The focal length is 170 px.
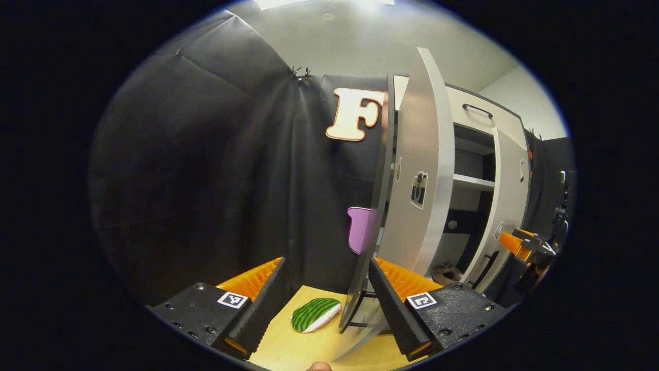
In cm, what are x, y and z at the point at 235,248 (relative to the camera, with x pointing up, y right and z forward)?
(-23.4, -32.2, 45.9)

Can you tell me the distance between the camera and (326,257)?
29.44 inches

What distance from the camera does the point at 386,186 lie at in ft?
1.101

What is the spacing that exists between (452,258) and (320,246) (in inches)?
25.89

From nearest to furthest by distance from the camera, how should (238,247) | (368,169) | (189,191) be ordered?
(189,191) < (238,247) < (368,169)

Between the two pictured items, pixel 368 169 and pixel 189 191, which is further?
pixel 368 169

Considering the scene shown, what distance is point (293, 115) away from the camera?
0.735 m

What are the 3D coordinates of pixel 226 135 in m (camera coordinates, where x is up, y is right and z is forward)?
(0.169, -0.301, 0.386)

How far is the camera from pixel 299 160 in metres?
0.751

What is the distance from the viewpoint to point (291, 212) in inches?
29.82

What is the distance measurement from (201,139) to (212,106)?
105mm

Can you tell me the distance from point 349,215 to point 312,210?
17.2 cm

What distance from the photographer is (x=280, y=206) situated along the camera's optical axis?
2.317ft

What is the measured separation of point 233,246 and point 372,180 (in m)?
0.613

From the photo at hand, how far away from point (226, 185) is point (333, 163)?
0.453 meters

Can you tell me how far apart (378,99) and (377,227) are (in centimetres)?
66.3

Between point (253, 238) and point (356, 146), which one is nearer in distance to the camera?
point (253, 238)

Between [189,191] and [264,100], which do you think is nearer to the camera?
[189,191]

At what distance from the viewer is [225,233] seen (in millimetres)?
421

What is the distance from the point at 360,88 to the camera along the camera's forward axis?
672mm

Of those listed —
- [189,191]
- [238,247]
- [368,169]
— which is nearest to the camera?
[189,191]

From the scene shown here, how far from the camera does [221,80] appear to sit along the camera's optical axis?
283 millimetres

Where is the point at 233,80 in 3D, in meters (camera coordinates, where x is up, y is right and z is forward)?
(0.365, -0.288, 0.328)
